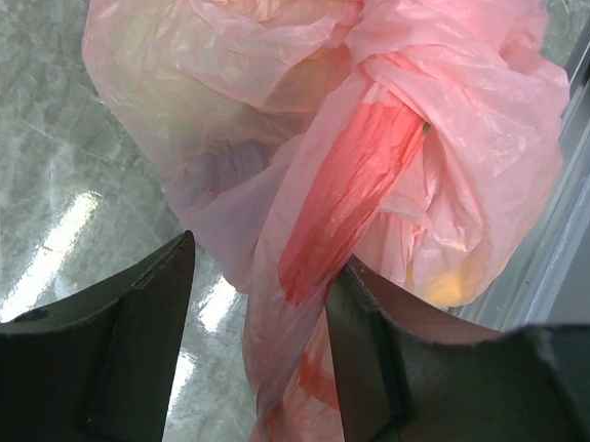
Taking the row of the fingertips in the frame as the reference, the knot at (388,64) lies above it.
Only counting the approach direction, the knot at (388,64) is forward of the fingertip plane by 1.3 inches.
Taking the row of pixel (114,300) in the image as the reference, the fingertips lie above it.
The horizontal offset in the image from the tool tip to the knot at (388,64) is 1.6 inches right.
